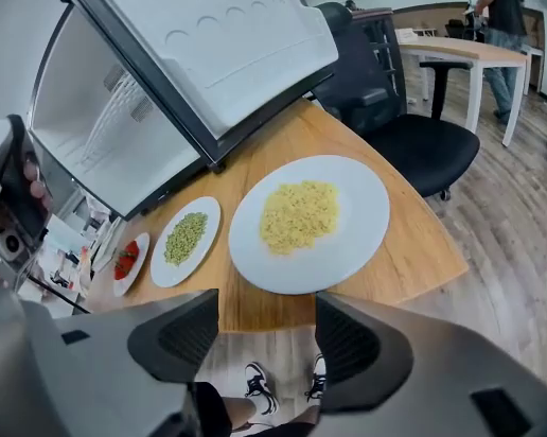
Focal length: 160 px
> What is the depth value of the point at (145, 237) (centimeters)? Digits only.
30.2
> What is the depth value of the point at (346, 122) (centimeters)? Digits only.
42.4
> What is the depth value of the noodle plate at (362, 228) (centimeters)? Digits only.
11.6
